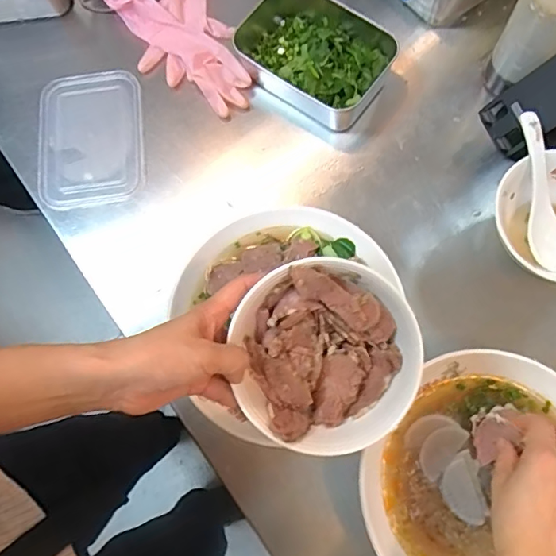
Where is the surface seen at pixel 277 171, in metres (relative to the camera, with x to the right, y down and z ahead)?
(0.000, -0.135, 0.631)

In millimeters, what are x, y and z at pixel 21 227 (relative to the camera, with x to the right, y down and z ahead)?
(-793, -158, 1589)

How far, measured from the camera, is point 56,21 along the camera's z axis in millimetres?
701

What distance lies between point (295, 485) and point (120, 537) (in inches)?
15.32

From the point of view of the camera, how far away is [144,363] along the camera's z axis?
13.07 inches

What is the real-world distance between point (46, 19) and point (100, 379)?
0.595 meters

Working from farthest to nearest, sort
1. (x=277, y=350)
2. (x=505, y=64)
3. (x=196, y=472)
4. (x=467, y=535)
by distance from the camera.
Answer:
(x=196, y=472) > (x=505, y=64) > (x=467, y=535) > (x=277, y=350)

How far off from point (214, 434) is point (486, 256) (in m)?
0.416

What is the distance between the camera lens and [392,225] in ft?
1.935

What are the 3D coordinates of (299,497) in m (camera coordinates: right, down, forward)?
(0.022, 0.224, 0.521)

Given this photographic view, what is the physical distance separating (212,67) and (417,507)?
1.808 feet

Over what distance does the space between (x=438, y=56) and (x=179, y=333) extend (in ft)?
1.787

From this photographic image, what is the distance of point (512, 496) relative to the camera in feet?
1.214

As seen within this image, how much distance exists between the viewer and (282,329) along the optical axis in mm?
383

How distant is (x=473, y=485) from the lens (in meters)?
0.449

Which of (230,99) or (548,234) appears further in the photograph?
(230,99)

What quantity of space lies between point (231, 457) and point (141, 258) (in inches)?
10.84

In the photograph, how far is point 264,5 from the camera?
0.634m

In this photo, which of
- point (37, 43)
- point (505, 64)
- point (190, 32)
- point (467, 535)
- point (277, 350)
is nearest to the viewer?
point (277, 350)

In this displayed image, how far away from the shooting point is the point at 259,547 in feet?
3.997

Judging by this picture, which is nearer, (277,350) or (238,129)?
(277,350)

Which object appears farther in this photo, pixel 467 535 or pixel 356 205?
pixel 356 205

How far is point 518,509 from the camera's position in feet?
1.186
